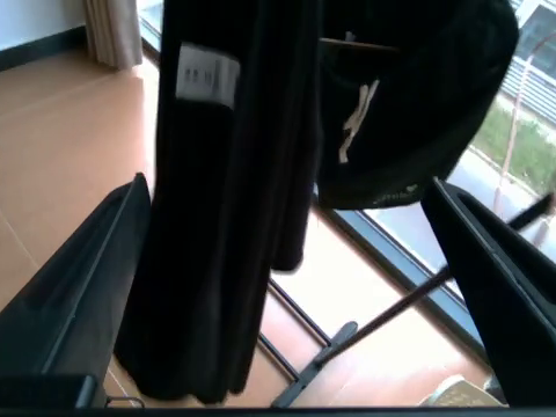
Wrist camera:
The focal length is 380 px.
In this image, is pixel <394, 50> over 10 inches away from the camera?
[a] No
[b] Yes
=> b
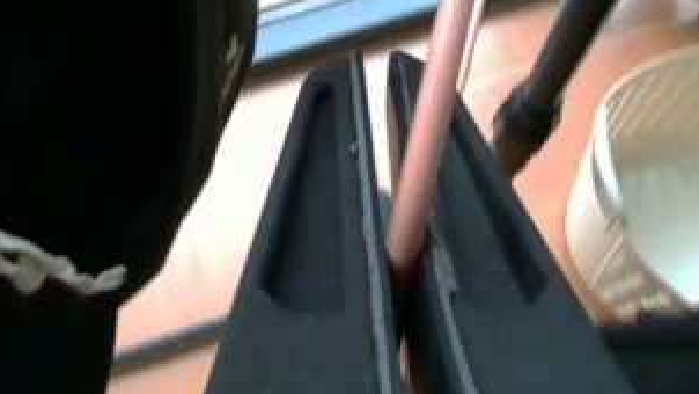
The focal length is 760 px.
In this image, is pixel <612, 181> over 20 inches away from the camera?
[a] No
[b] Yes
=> b
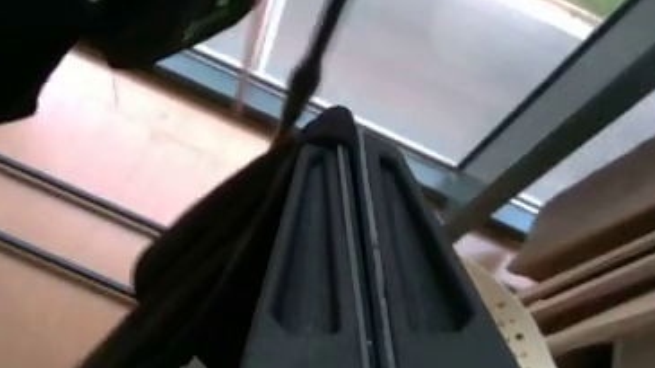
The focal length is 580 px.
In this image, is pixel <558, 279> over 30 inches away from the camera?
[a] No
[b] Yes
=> b
